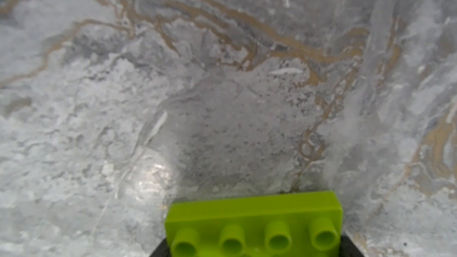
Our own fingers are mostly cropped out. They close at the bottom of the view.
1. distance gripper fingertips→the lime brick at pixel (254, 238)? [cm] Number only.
1.6
